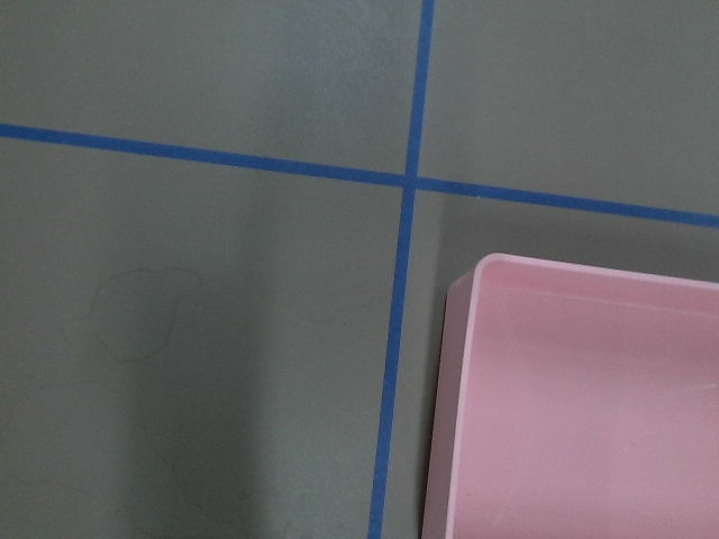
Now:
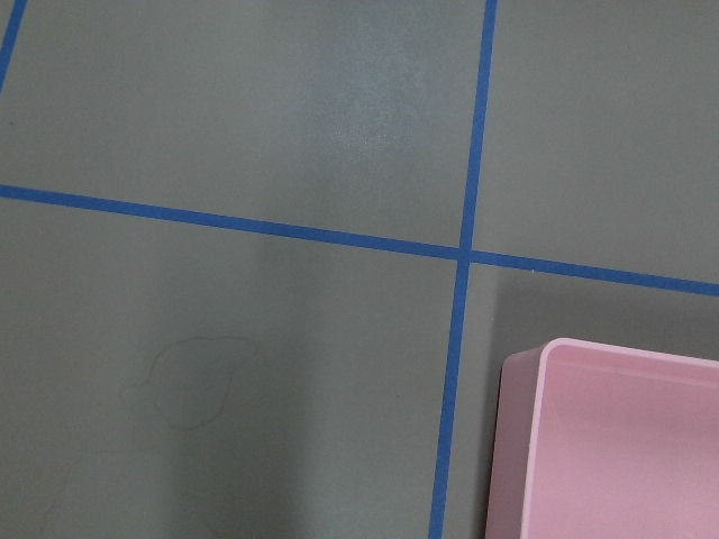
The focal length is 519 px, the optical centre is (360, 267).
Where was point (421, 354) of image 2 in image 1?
[368, 282]
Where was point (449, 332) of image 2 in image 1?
[396, 260]
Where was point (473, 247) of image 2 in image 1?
[419, 174]
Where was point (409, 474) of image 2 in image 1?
[356, 398]
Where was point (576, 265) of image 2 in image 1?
[523, 191]
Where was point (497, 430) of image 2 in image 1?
[441, 354]
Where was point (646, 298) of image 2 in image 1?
[591, 222]
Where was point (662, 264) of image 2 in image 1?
[607, 188]
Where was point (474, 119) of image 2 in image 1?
[421, 41]
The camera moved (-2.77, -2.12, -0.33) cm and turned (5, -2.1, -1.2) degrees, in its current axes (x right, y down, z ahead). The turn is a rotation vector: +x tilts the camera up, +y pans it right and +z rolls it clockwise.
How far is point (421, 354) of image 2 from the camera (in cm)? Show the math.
Same point in image 1: (368, 282)
Lens distortion: small
Without the rotation = (368, 282) rotated by (-5, 2.1, 1.2) degrees = (386, 328)
Parallax in x = 386 − 421 = -35 px
Pixels from centre = 386 − 360 = 26 px
Depth = (focal length × move right − pixels from centre × move ahead) ÷ parallax = (519 × (-2.77) − 26 × (-0.33)) ÷ (-35) = (-1437.63 − (-8.58)) ÷ (-35) = -1429.05 ÷ (-35) = 40.8 cm
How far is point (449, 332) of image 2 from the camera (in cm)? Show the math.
Same point in image 1: (396, 260)
Lens distortion: small
Without the rotation = (396, 260) rotated by (-5, 2.1, 1.2) degrees = (415, 306)
Parallax in x = 415 − 449 = -34 px
Pixels from centre = 415 − 360 = 55 px
Depth = (focal length × move right − pixels from centre × move ahead) ÷ parallax = (519 × (-2.77) − 55 × (-0.33)) ÷ (-34) = (-1437.63 − (-18.15)) ÷ (-34) = -1419.48 ÷ (-34) = 41.7 cm
